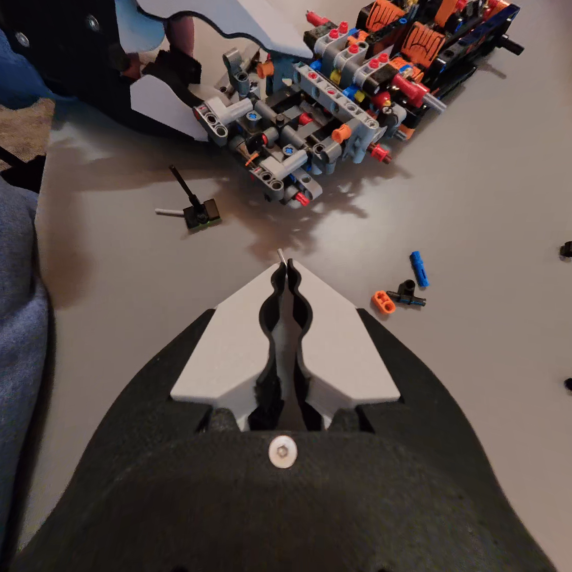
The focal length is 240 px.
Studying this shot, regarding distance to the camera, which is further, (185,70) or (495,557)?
(185,70)

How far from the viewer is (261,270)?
0.550 feet

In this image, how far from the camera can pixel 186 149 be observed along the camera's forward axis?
0.20 m

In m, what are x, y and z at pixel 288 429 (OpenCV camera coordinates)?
(0.002, 0.085, 0.141)

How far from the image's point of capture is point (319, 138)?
14.1 cm

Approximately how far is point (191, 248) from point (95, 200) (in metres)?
0.09

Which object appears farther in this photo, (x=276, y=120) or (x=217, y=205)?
(x=217, y=205)

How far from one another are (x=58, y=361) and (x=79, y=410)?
3.6cm

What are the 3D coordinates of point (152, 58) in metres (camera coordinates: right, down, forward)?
(-0.123, -0.211, 0.222)

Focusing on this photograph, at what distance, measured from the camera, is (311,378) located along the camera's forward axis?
69mm

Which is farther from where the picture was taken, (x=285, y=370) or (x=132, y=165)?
(x=132, y=165)

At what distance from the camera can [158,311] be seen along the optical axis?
16.5 centimetres

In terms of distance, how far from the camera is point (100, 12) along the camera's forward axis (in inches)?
4.87

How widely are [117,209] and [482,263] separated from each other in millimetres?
266

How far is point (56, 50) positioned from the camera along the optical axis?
5.30 inches

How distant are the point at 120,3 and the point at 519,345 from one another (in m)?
0.30

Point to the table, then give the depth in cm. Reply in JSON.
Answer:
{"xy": [464, 201], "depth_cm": 16.9}

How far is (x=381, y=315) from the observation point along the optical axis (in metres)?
0.15
